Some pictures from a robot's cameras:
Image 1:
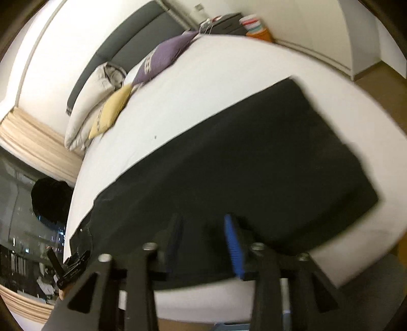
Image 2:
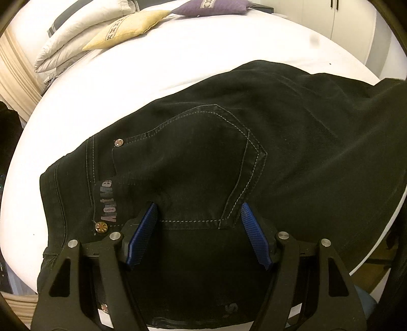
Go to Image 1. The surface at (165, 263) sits 0.07 metres from the camera.
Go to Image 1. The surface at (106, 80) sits 1.07 metres from the camera.
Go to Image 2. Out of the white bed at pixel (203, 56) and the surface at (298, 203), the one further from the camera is the white bed at pixel (203, 56).
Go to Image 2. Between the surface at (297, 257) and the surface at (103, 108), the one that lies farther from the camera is the surface at (103, 108).
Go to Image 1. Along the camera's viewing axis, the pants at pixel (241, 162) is 0.15 metres out.
